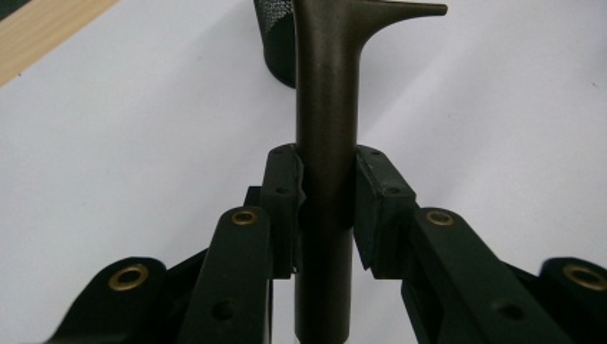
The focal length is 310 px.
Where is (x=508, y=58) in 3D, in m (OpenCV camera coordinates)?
(0.177, -0.098, 0.266)

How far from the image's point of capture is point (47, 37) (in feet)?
1.036

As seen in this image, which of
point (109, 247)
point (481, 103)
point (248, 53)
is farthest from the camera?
point (248, 53)

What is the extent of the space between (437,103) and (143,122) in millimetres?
243

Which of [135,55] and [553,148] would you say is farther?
[135,55]

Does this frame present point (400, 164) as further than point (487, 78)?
No

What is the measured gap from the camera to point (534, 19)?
0.909 ft

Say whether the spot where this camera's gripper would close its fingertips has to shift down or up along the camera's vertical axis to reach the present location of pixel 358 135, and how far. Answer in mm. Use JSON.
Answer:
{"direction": "up", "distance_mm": 31}

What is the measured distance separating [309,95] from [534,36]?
0.296 metres

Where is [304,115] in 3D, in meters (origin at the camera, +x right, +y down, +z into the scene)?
(0.000, -0.015, 0.082)

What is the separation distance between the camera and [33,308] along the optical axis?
213mm

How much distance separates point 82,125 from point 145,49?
3.41 inches

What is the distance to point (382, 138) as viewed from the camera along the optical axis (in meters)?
0.246

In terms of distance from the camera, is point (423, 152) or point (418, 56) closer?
point (423, 152)

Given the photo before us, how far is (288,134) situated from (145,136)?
0.117 metres

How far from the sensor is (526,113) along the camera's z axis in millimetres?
249

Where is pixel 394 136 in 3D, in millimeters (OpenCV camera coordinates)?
(72, -28, 247)

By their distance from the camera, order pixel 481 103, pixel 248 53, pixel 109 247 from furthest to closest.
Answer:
pixel 248 53, pixel 481 103, pixel 109 247

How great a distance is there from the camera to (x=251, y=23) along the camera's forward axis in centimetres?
28.6

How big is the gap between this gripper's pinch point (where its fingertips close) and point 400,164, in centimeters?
14.3

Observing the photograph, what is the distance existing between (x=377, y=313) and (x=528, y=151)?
17.1 centimetres

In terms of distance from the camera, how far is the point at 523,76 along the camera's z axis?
26.0 centimetres

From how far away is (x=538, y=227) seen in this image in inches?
8.73

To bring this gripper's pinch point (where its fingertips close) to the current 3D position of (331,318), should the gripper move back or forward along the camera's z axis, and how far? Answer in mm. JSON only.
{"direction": "back", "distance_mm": 20}

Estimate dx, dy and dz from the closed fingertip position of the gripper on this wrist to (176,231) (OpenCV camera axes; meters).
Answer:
(-0.103, 0.042, 0.117)

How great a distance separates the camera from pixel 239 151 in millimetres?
247
